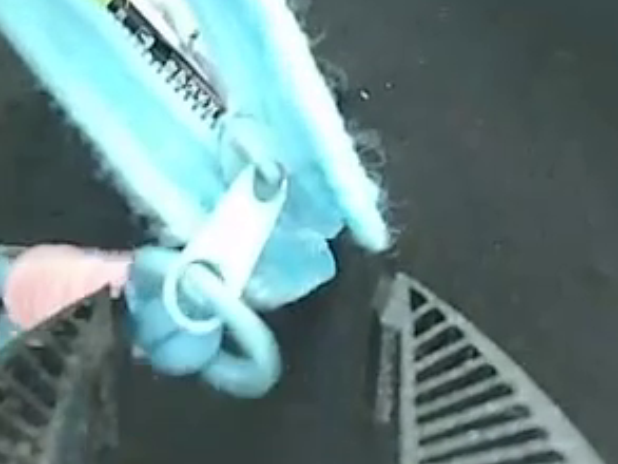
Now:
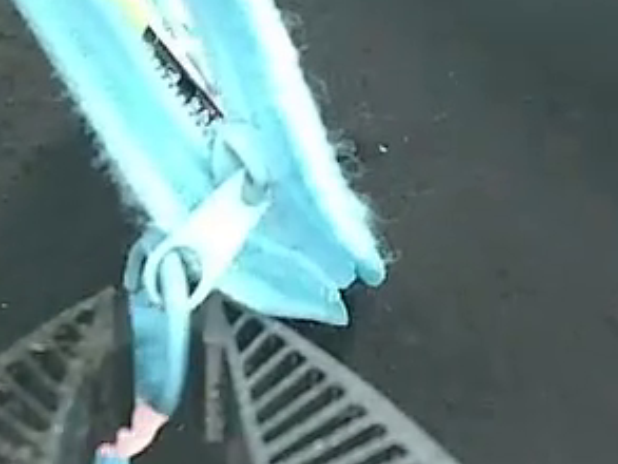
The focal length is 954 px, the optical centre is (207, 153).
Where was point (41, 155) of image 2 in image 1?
[9, 107]
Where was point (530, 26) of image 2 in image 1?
out of view
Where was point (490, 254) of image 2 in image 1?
[473, 202]
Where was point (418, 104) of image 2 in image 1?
[404, 46]
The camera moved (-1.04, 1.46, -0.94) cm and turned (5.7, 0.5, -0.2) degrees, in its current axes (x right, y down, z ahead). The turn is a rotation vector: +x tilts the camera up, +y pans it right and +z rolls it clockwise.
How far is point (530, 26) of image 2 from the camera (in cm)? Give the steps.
Match in image 1: out of view, so can't triangulate
Depth ≈ 39.4 cm
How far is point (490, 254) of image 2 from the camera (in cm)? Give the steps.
Match in image 1: (473, 202)
Lens distortion: small
With the camera's turn undone = (473, 202) rotated by (-5.7, -0.5, 0.2) degrees = (466, 299)
Shift in y = 299 - 254 = 45 px
Pixels from centre = 299 - 153 = 146 px
Depth = (focal length × move down - pixels from centre × move ahead) / shift = (954 × 1.46 - 146 × (-0.94)) / 45 = (1392.84 - (-137.24)) / 45 = 1530.08 / 45 = 34.0 cm
